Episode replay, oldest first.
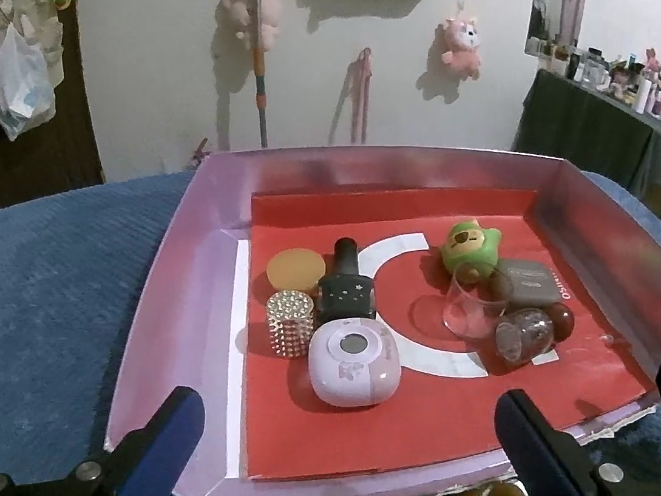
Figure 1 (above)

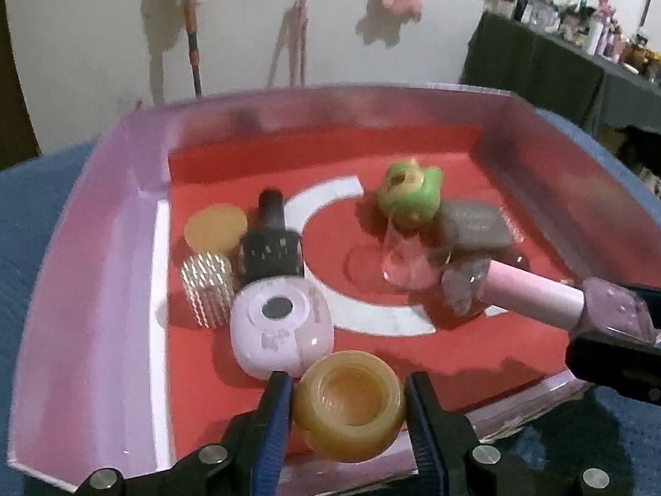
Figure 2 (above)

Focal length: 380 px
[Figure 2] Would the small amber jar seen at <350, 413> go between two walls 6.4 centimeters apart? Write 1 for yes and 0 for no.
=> 1
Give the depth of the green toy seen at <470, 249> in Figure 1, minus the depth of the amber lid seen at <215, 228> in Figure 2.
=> 3.6 centimeters
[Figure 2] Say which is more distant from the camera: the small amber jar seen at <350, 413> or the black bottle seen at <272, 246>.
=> The black bottle
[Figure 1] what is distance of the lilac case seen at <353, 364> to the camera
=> 17.4 centimeters
